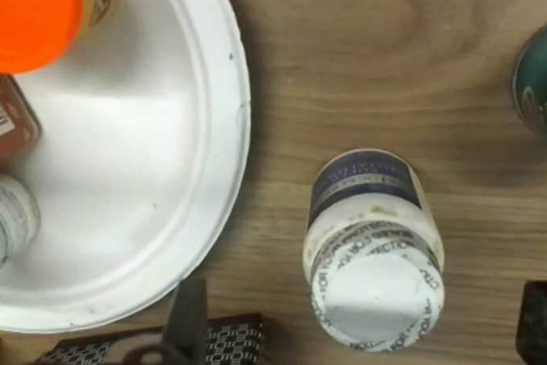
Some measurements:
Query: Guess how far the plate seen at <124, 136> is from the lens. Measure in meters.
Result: 0.256 meters.
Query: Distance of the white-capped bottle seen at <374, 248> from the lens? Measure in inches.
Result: 6.5 inches.
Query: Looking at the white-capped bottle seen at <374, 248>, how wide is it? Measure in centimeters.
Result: 4.3 centimeters.
